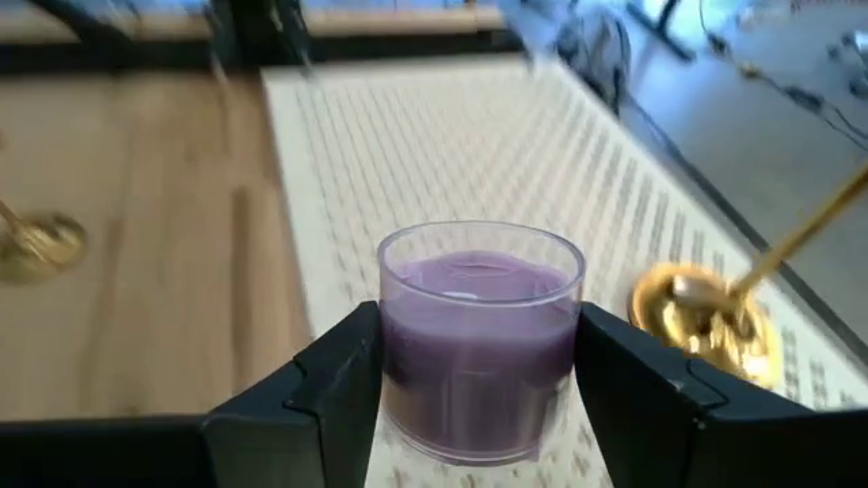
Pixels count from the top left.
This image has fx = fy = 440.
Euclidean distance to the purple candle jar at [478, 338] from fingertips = 0.8 inches.
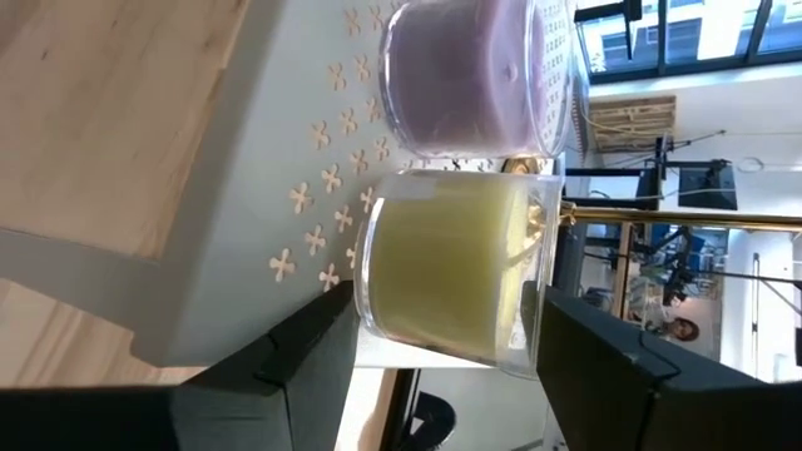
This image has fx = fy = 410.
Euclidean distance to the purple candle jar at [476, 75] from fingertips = 2.2 inches.
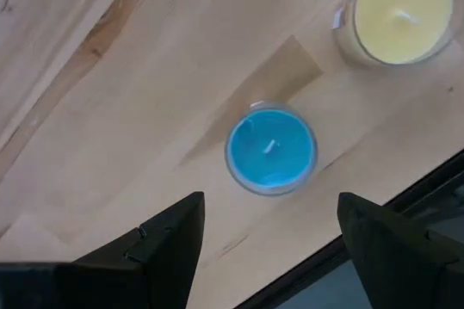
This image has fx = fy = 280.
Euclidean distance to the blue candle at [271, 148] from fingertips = 2.3 inches.
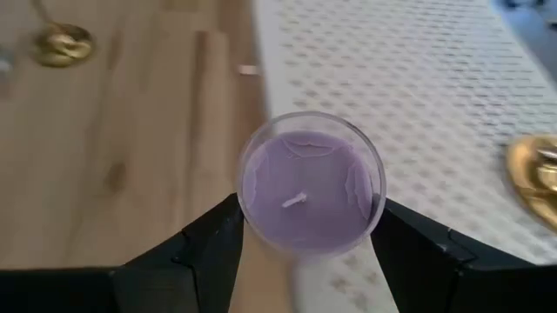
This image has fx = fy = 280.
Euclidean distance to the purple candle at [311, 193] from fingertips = 0.4 inches.
